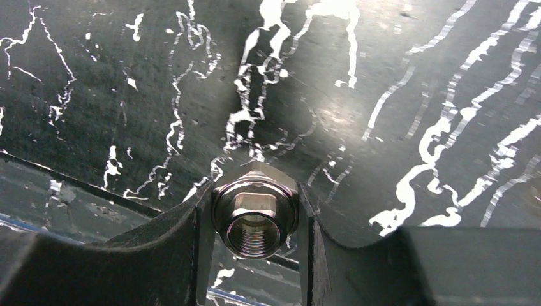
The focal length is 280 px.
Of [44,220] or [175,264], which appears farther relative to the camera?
[44,220]

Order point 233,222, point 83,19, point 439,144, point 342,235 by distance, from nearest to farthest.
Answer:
point 342,235 < point 233,222 < point 83,19 < point 439,144

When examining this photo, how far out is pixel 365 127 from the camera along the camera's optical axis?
0.186 metres

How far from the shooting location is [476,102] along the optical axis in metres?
0.175

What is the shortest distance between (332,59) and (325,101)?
0.026 m

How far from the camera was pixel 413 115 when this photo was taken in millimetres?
181

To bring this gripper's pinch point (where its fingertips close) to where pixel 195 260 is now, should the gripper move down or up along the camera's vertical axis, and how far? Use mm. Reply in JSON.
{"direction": "down", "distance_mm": 21}

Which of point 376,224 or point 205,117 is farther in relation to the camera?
point 376,224

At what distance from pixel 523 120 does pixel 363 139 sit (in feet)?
0.337

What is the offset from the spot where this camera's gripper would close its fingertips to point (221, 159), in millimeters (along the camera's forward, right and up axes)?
(53, -28, 15)

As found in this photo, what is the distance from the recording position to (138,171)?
0.211m

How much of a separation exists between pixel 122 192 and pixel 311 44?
0.597 feet

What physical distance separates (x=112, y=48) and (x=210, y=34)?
0.062 meters

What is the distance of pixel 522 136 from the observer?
18.5 centimetres

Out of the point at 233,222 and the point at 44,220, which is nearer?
the point at 233,222

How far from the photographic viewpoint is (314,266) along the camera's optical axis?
92mm

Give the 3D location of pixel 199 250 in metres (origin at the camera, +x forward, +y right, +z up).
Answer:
(0.106, -0.028, -0.036)

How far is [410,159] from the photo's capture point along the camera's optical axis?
196 mm

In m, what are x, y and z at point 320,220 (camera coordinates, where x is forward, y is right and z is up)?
(0.090, 0.016, -0.021)

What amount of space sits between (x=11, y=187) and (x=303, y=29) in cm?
26.4

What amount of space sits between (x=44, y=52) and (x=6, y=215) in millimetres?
165

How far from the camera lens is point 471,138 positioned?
18.7 centimetres

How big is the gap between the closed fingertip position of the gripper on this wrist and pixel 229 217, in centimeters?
3.6

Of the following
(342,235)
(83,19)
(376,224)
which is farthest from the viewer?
(376,224)

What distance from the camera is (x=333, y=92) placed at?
176 mm

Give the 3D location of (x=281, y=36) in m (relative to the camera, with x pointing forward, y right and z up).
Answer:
(0.161, 0.006, 0.070)

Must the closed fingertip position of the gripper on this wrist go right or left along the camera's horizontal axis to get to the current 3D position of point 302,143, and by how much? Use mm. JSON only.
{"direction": "right", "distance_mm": 30}
